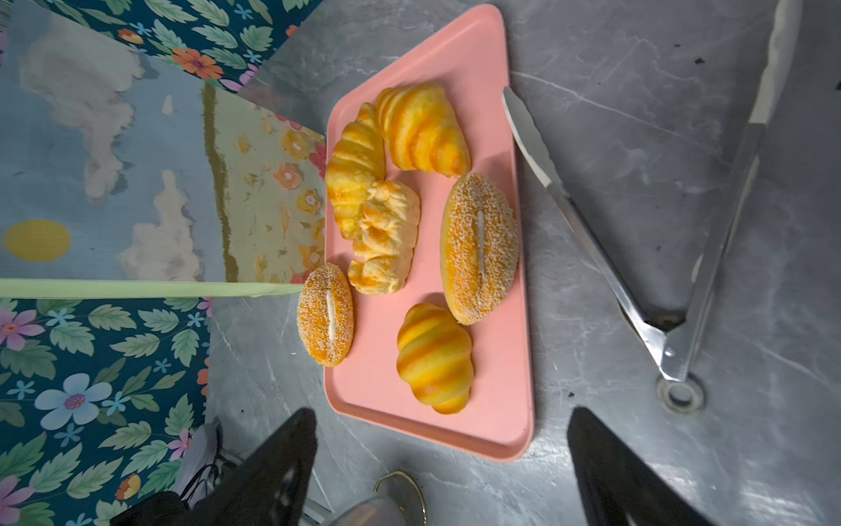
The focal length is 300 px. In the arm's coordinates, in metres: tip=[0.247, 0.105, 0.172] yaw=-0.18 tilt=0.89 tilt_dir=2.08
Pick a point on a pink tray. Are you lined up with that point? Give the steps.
Pink tray: at (501, 409)
Going straight down, the gripper lands at: (571, 357)
Gap right in the image ≈ -0.056 m
Gap up in the image ≈ -0.043 m
Image right, in the arm's axes = (cos(yaw), sin(yaw)) = (cos(-0.18), sin(-0.18)) = (0.984, -0.179)
Image up, in the arm's axes = (-sin(yaw), cos(yaw)) = (0.179, 0.984)
Move = gap right × image right + gap up × image up = -0.056 × (0.984, -0.179) + (-0.043) × (0.179, 0.984) = (-0.063, -0.032) m
New position = tip + move = (0.247, 0.105) + (-0.063, -0.032) = (0.184, 0.073) m
Length of the move = √((-0.063)² + (-0.032)²) = 0.071 m
Lined up (within 0.02 m)? 0.071 ≥ 0.02, so no
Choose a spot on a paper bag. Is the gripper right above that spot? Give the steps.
Paper bag: at (136, 159)
Going straight down, the gripper lands at: (571, 357)
Gap right in the image ≈ -0.292 m
Gap up in the image ≈ 0.154 m
Image right, in the arm's axes = (cos(yaw), sin(yaw)) = (cos(-0.18), sin(-0.18)) = (0.984, -0.179)
Image up, in the arm's axes = (-sin(yaw), cos(yaw)) = (0.179, 0.984)
Move = gap right × image right + gap up × image up = -0.292 × (0.984, -0.179) + 0.154 × (0.179, 0.984) = (-0.260, 0.204) m
New position = tip + move = (0.247, 0.105) + (-0.260, 0.204) = (-0.013, 0.309) m
Length of the move = √((-0.260)² + 0.204²) = 0.330 m
Lined up (within 0.02 m)? 0.330 ≥ 0.02, so no
